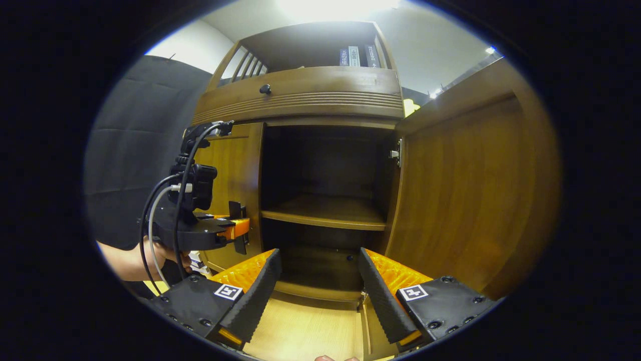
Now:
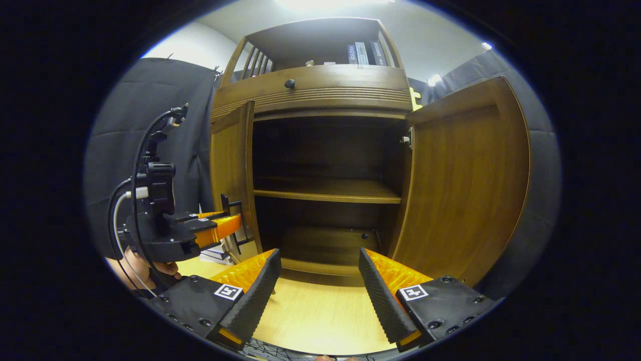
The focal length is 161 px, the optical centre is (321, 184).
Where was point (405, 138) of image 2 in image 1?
[394, 153]
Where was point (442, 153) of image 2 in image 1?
[436, 171]
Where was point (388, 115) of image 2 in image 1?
[377, 124]
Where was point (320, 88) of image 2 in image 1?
[301, 93]
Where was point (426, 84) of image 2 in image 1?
[427, 96]
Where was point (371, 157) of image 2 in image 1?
[362, 173]
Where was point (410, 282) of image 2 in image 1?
on the gripper
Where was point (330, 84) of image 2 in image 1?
[312, 89]
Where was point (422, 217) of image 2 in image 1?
[405, 250]
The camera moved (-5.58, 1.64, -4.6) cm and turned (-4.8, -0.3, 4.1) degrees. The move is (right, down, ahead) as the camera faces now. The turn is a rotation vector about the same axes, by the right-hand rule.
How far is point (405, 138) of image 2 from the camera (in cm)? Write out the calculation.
Match in image 1: (394, 153)
Lens distortion: too large to triangulate
Depth ≈ 31.3 cm
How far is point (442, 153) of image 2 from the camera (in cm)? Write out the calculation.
Match in image 1: (436, 171)
Lens distortion: too large to triangulate
Depth ≈ 19.5 cm
